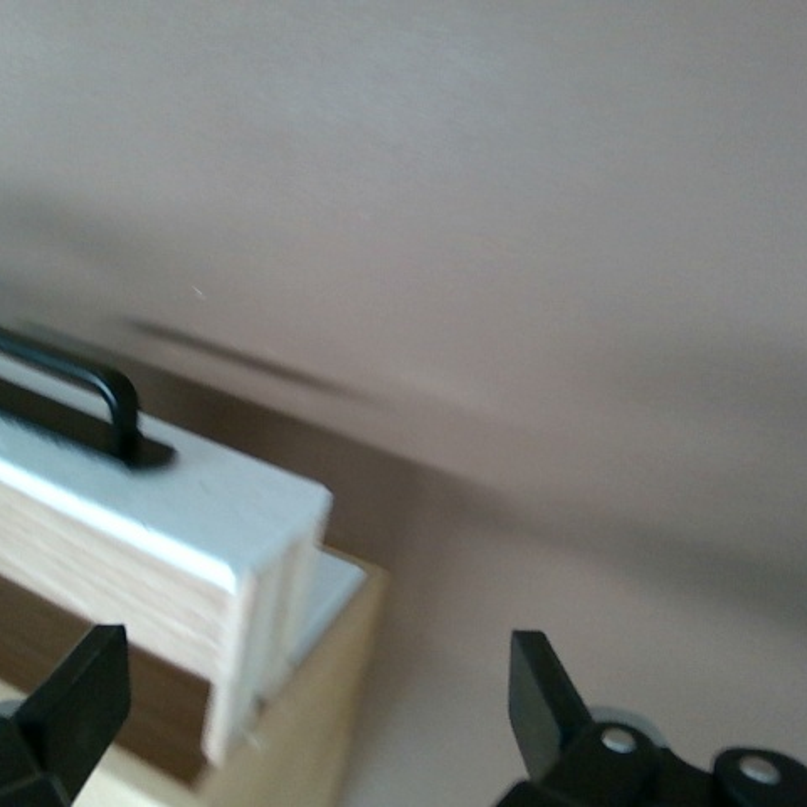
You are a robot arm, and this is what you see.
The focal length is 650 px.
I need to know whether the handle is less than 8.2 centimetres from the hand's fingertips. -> no
